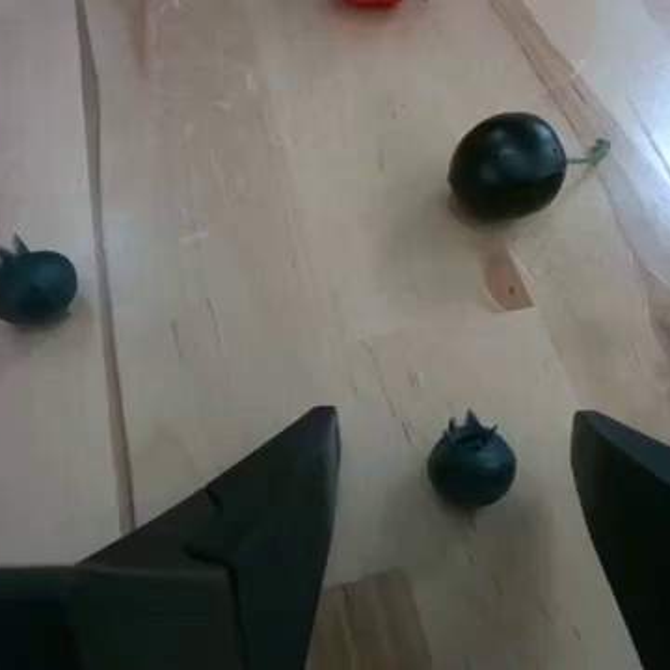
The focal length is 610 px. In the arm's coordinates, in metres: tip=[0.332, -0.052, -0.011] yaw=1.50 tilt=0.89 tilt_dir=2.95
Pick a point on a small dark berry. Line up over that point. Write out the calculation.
Small dark berry: pixel (471, 464)
Going straight down, the gripper lands at: (472, 435)
Error right in the image ≈ -0.001 m
Error up in the image ≈ -0.006 m
Image right, in the arm's axes = (cos(yaw), sin(yaw)) = (cos(1.50), sin(1.50)) = (0.071, 0.997)
Image up, in the arm's axes = (-sin(yaw), cos(yaw)) = (-0.997, 0.071)
Move = error right * image right + error up * image up = -0.001 * (0.071, 0.997) + (-0.006) * (-0.997, 0.071) = (0.006, -0.001) m
Goal = tip + move = (0.332, -0.052) + (0.006, -0.001) = (0.338, -0.053) m
Length of the move = sqrt(0.006^2 + (-0.001)^2) = 0.006 m
Lined up before the move (within 0.02 m)? 0.006 < 0.02, so yes
